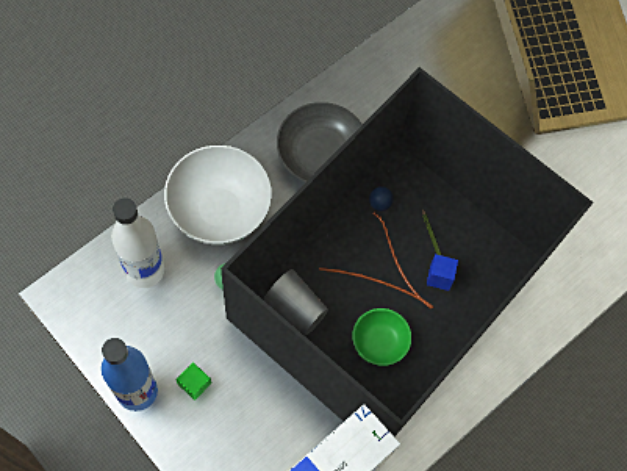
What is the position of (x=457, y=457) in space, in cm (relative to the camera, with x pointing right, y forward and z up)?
(31.6, 210.3, -48.7)

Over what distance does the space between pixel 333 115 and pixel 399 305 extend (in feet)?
1.07

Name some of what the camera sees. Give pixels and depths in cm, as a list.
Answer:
- bowl (313, 136): 154.3 cm
- bottle (128, 374): 122.2 cm
- cube (193, 381): 135.7 cm

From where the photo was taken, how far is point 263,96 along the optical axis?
2406mm

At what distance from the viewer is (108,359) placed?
116.3 centimetres

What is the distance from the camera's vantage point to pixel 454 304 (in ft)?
4.77

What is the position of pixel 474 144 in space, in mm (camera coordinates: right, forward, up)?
(229, 1385, 128)

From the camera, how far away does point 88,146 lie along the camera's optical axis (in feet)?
7.64

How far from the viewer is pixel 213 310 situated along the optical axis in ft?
4.70

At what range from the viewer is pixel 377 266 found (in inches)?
57.85

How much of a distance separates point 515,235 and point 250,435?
50.8cm

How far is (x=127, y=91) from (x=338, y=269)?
1128mm

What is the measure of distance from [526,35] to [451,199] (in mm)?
325

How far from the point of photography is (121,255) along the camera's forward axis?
4.350ft

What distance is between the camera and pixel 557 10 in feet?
5.40
